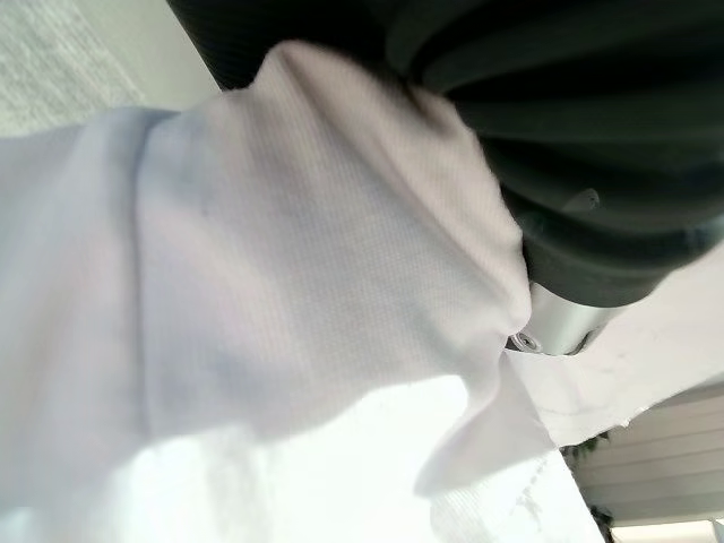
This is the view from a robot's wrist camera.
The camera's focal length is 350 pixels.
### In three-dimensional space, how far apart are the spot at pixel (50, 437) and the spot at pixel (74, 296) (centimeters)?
3.3

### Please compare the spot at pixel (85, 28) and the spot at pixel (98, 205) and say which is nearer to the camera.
spot at pixel (98, 205)

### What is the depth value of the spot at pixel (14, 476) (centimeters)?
7.9

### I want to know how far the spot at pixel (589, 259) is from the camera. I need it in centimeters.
6.9

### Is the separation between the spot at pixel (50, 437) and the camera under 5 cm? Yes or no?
No

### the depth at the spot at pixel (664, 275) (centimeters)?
7.2

